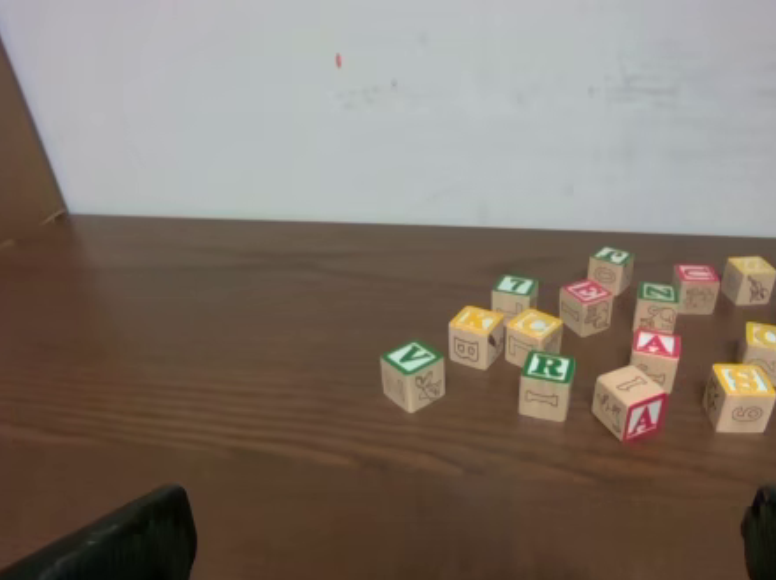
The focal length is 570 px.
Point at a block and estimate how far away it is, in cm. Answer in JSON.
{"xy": [412, 362], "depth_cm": 36.0}
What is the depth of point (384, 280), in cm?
52.1
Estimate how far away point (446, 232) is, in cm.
61.5
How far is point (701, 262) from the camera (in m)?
0.543
